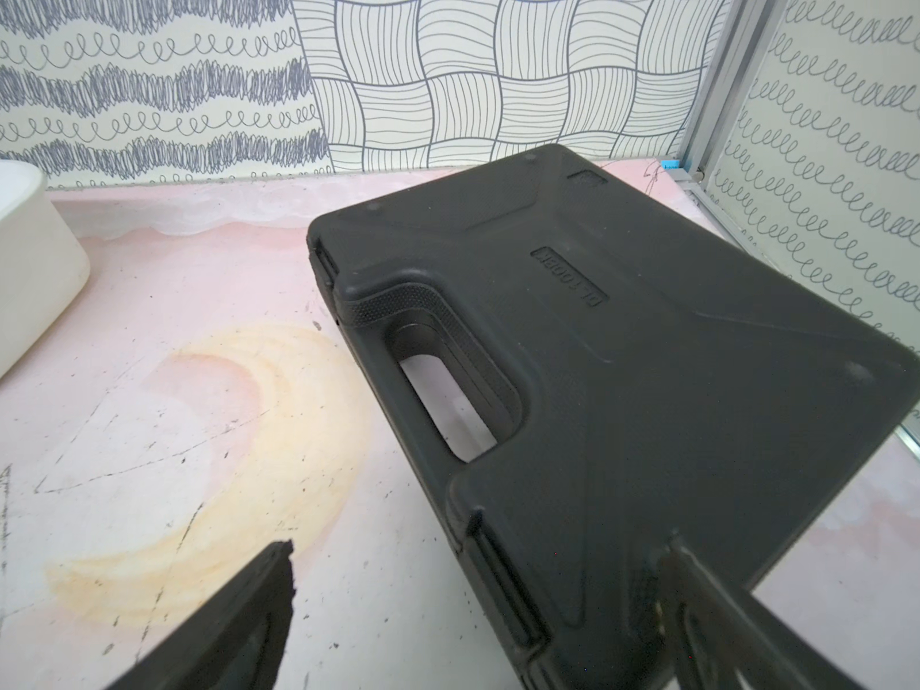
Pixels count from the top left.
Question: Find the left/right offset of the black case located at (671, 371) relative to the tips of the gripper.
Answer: 77 mm right

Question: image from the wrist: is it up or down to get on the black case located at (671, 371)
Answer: up

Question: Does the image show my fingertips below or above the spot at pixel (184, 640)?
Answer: above

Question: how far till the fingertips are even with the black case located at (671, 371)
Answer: approximately 67 mm

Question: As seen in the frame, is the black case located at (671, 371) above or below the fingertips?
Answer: above

